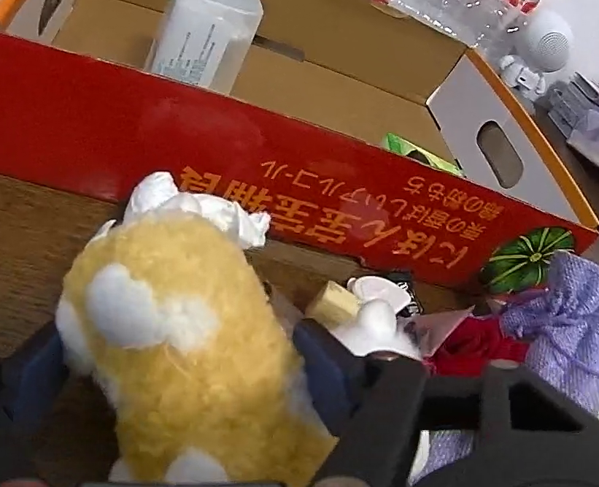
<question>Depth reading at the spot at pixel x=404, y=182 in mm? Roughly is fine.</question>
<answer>238</answer>
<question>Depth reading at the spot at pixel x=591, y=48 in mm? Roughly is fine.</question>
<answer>691</answer>
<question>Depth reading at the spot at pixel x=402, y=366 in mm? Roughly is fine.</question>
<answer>105</answer>
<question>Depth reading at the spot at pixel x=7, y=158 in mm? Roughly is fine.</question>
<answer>204</answer>
